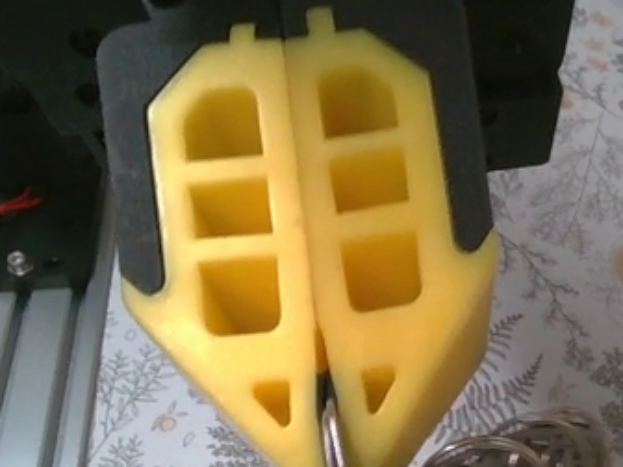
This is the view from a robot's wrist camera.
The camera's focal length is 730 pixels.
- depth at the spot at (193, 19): 11.2 centimeters
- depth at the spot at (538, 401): 36.4 centimeters
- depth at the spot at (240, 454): 35.3 centimeters
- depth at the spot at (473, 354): 10.3 centimeters
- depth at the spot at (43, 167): 46.4 centimeters
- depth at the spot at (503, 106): 14.6 centimeters
